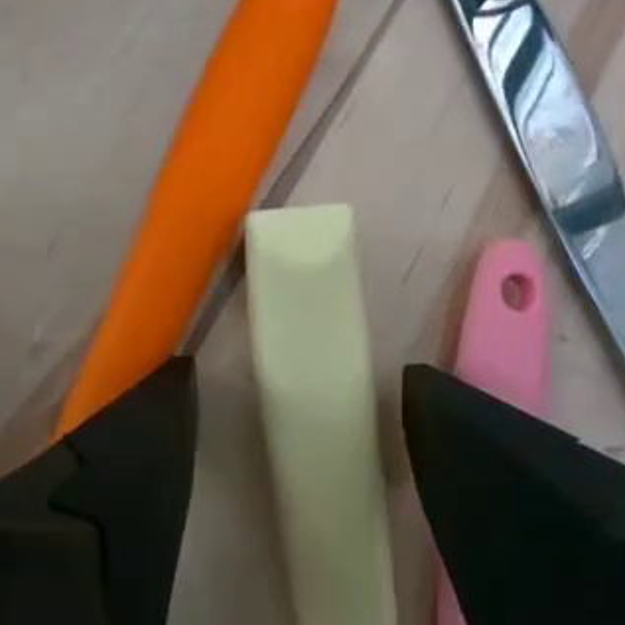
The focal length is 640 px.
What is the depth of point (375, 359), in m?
0.110
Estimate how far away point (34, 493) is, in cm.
6.2
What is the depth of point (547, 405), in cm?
11.4
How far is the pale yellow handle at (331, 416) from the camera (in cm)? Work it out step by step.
True size ≈ 1.7 cm
Edges: (263, 424), (374, 412)
Size in pixels = √((374 - 263)² + (424 - 412)²) = 112 px
Distance from the camera = focal length · true size / size in pixels = 640 · 1.7 / 112 = 9.7 cm
